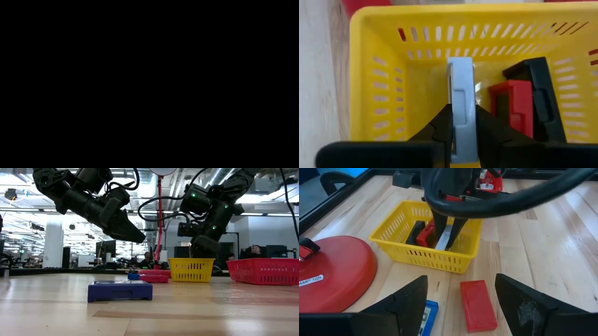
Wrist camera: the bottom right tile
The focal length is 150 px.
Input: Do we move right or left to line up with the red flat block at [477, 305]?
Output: right
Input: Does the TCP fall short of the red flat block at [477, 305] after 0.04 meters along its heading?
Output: yes
